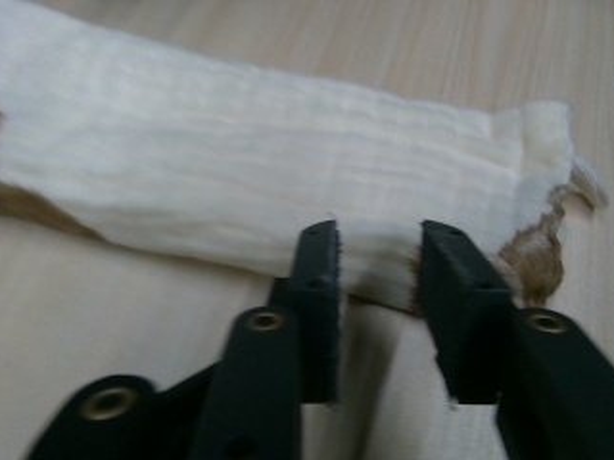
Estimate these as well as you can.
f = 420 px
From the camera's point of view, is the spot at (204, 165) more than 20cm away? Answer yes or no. no
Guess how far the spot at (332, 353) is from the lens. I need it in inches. 3.0in
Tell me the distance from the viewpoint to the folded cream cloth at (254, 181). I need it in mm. 124mm
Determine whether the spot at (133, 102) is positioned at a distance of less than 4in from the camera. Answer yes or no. no
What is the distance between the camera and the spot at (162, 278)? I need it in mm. 130mm
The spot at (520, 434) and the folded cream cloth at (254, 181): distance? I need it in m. 0.092m
